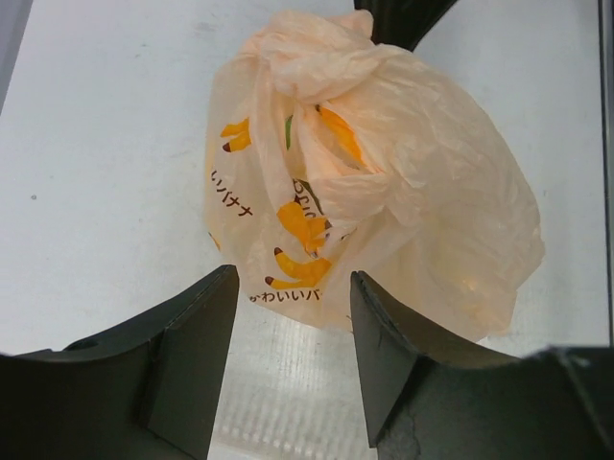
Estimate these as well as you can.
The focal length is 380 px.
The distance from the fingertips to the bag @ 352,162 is 0.052 m.
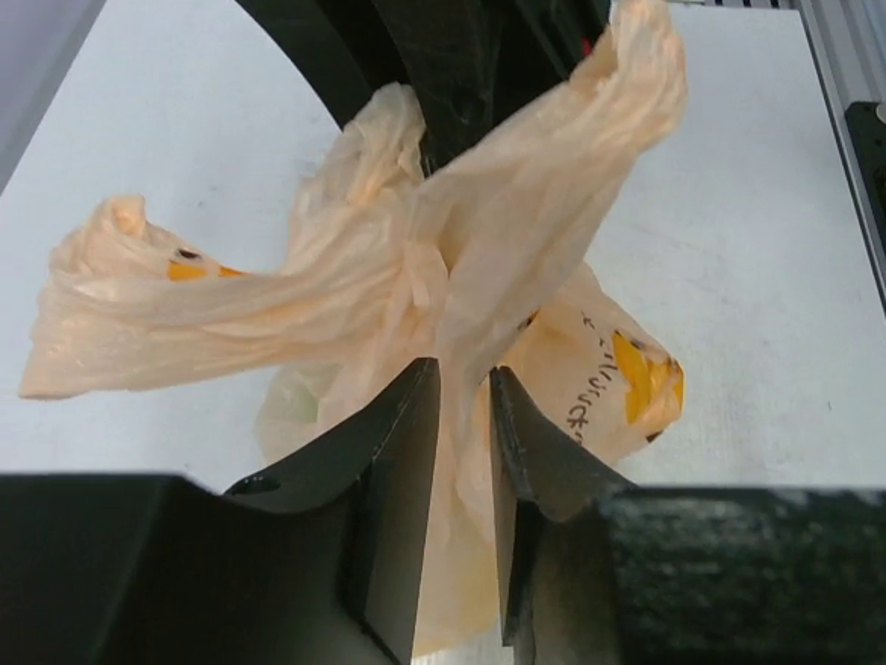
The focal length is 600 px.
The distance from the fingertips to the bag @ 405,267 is 0.031 m.
